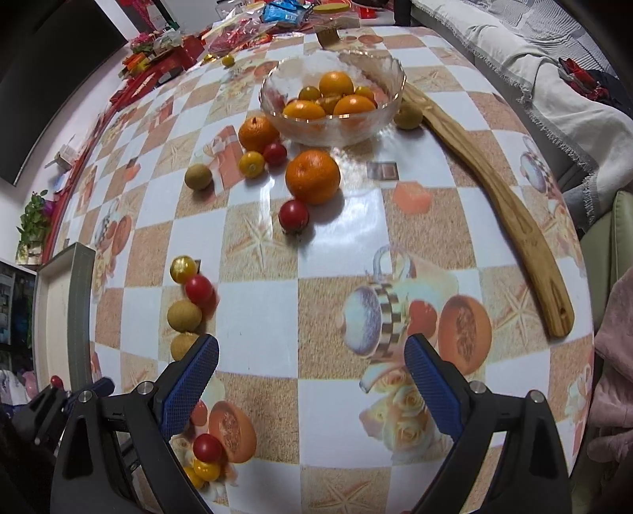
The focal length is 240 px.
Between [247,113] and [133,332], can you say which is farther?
[247,113]

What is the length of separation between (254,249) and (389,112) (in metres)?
0.147

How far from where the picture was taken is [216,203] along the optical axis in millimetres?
199

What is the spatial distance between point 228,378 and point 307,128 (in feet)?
0.612

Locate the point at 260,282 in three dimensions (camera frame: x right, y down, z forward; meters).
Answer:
(-0.036, 0.009, 0.170)

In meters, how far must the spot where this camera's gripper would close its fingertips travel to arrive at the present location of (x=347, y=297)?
0.039

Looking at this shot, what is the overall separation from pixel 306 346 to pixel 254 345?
3.6 centimetres

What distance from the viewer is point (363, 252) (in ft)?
0.527

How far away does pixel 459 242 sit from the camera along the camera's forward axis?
0.148 m

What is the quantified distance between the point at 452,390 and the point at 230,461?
0.553 feet

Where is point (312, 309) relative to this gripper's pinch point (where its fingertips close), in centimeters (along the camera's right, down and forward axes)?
(0.0, -1.1, 2.8)

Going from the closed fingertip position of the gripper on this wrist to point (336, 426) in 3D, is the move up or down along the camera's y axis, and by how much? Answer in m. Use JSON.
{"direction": "down", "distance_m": 0.064}

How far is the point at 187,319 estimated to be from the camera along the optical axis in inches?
6.09

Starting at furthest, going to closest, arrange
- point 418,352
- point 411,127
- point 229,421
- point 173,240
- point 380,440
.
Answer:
point 173,240 → point 411,127 → point 229,421 → point 380,440 → point 418,352

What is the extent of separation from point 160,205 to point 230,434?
8.99 inches

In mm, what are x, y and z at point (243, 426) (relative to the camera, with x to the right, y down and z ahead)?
(-49, 112, 144)

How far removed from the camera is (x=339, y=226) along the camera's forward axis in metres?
0.169

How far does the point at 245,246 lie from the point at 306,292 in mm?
60

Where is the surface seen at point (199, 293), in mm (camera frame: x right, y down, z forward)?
(-79, 17, 161)

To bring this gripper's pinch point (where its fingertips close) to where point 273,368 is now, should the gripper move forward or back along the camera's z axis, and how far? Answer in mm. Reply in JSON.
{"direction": "forward", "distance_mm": 22}

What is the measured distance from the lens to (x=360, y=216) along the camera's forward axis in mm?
168

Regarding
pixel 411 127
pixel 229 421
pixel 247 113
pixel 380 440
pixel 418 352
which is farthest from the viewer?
pixel 247 113

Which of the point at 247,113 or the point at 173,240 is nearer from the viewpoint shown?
the point at 173,240

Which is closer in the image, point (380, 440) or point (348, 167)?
point (380, 440)

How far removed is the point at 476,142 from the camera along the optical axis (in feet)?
0.526

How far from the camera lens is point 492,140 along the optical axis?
155 mm

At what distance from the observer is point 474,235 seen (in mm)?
146
